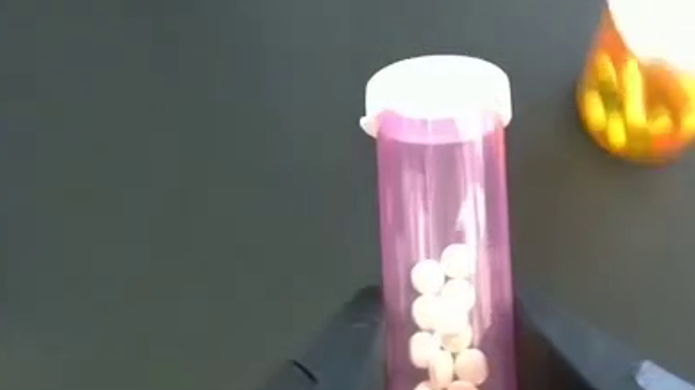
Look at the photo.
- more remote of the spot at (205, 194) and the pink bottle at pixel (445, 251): the spot at (205, 194)
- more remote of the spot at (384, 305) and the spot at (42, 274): the spot at (42, 274)
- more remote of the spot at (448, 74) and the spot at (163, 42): the spot at (163, 42)
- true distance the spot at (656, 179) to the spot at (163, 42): 6.8in
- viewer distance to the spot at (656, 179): 6.7in
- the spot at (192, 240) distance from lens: 7.6in
